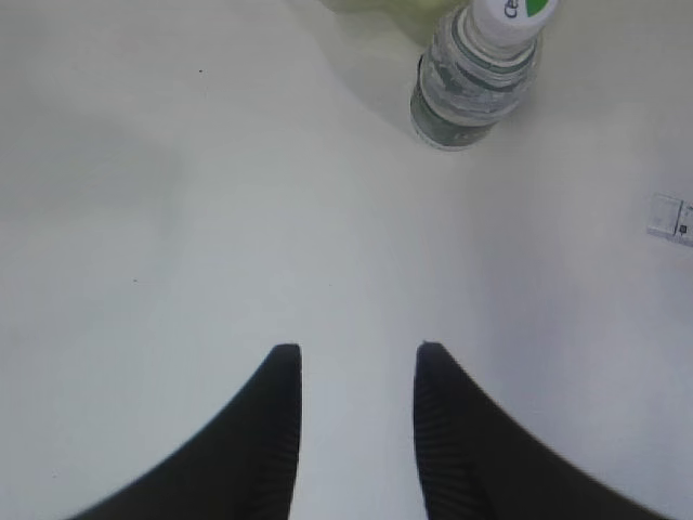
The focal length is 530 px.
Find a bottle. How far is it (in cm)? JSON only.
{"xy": [480, 62], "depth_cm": 24.9}
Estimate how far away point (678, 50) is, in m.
0.38
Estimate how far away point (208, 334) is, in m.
0.39
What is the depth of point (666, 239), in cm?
37.9
